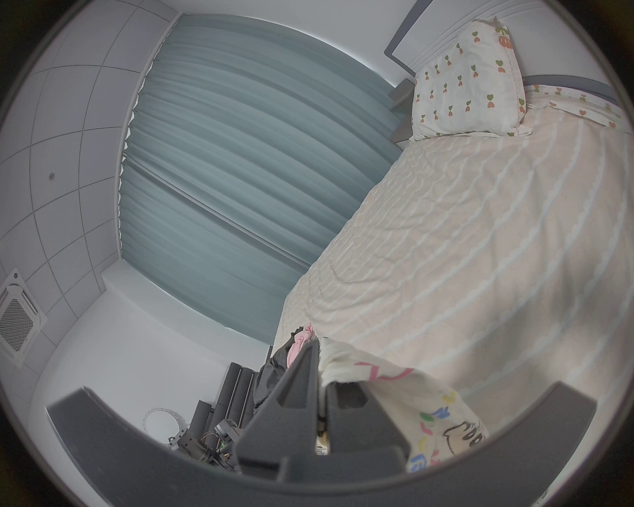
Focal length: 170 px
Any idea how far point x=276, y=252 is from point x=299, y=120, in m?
1.161 m
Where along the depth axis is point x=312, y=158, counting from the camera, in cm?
122.7 cm
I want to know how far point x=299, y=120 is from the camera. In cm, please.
108.3 cm
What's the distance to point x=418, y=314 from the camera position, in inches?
13.5 in
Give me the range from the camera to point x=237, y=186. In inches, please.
52.6 in
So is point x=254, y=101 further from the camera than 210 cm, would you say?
no
